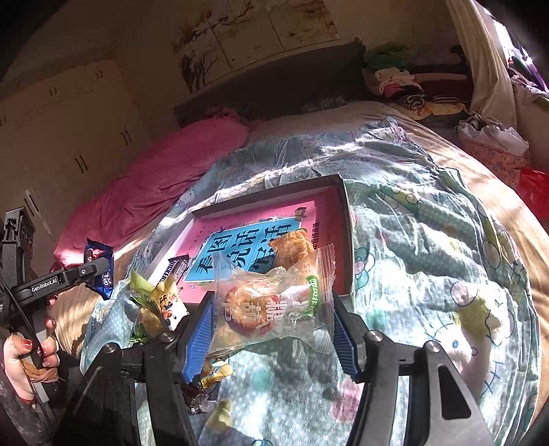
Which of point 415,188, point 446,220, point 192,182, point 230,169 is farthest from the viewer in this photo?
point 192,182

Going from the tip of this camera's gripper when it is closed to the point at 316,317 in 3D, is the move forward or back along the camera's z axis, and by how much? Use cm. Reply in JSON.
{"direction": "back", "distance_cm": 3.1}

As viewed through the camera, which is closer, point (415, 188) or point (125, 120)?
point (415, 188)

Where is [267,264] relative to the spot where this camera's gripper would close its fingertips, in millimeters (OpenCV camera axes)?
(-6, -7, 121)

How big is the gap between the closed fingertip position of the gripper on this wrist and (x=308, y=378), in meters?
0.08

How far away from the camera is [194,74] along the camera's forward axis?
178.4cm

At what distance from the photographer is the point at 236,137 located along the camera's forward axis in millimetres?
1018

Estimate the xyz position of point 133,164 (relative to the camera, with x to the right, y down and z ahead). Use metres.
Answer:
(-0.602, -0.325, 0.727)

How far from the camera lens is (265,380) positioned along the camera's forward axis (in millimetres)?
152

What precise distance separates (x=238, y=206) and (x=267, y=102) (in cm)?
186.7

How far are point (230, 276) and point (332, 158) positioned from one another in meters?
0.45

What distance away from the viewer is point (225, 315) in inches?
3.84

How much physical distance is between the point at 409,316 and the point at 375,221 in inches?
4.96

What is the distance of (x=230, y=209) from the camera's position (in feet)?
1.30

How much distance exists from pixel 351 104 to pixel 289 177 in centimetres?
131.3

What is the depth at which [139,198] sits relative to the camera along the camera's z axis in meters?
0.63

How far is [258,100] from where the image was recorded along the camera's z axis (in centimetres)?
176.2

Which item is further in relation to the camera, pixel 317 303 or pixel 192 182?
pixel 192 182

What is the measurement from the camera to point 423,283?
162 millimetres

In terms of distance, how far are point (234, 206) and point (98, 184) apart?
2450 millimetres

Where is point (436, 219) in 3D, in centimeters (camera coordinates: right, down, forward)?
(19.2, -2.4, 19.0)

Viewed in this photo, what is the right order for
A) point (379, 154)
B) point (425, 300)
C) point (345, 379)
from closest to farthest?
point (345, 379), point (425, 300), point (379, 154)

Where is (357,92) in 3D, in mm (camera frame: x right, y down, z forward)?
(753, -1301, 1418)

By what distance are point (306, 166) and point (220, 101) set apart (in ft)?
6.67

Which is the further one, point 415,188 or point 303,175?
point 303,175

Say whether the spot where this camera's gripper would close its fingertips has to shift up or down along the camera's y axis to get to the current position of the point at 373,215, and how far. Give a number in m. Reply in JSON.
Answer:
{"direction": "up", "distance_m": 0.067}

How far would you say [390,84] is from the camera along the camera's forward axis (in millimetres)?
1000
